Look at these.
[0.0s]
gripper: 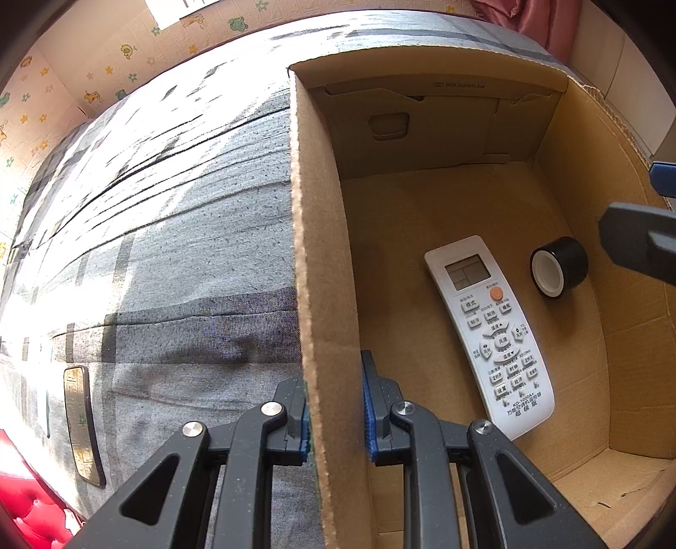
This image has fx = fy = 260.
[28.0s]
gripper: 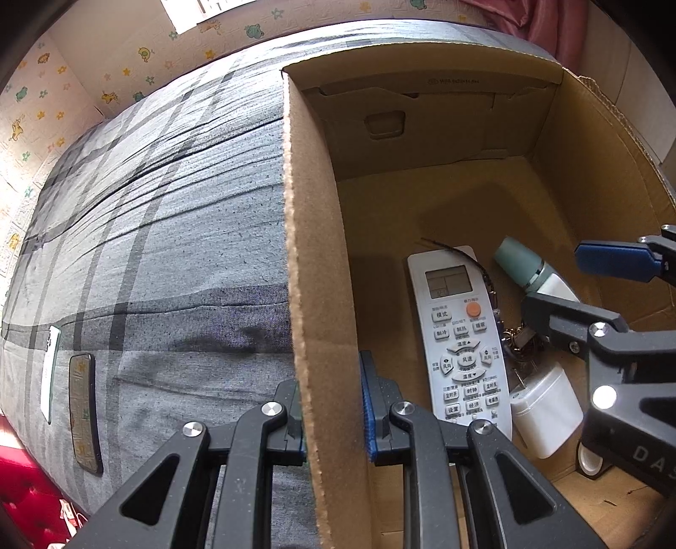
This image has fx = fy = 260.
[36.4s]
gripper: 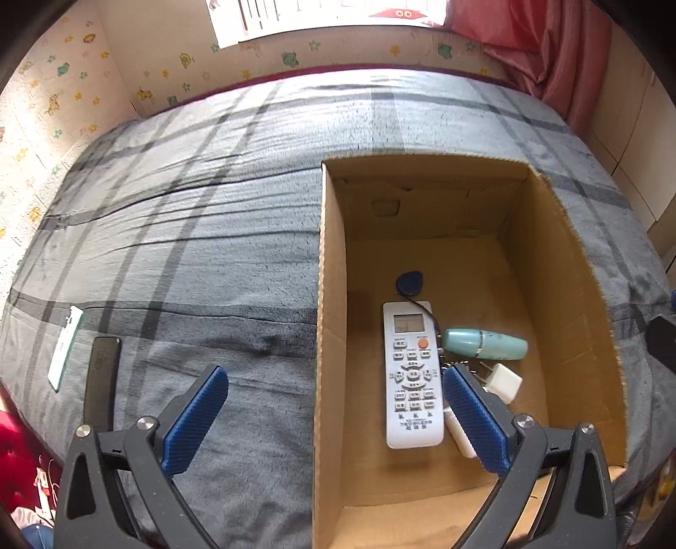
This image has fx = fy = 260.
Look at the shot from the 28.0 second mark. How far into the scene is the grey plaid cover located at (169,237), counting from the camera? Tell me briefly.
Maybe 24.4 cm.

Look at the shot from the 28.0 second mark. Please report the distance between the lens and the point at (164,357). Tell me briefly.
About 18.7 cm.

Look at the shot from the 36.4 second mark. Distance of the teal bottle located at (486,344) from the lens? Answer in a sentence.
It's about 20.0 cm away.

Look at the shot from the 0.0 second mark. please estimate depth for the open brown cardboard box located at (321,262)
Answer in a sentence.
The open brown cardboard box located at (321,262) sits about 7.9 cm away.

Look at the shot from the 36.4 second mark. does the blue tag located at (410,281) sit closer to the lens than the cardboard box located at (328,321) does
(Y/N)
N

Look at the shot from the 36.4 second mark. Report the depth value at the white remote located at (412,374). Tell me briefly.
20.4 cm from the camera.

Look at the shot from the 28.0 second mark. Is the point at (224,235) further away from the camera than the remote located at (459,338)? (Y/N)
Y

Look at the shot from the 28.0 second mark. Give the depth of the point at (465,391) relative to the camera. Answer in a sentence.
It's 12.3 cm away.

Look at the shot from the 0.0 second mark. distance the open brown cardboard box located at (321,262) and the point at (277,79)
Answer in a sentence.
The distance is about 41.7 cm.

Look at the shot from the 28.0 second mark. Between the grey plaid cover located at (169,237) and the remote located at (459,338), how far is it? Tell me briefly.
Straight line: 29.0 cm.

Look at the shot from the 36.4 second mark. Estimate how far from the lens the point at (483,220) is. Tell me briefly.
Roughly 25.8 cm from the viewpoint.

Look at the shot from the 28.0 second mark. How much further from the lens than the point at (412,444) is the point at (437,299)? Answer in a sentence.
My estimate is 8.4 cm.

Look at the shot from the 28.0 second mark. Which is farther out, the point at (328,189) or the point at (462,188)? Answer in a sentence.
The more distant is the point at (462,188).

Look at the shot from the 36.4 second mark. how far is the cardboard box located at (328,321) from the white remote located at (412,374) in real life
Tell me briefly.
Around 10.1 cm, point to point.

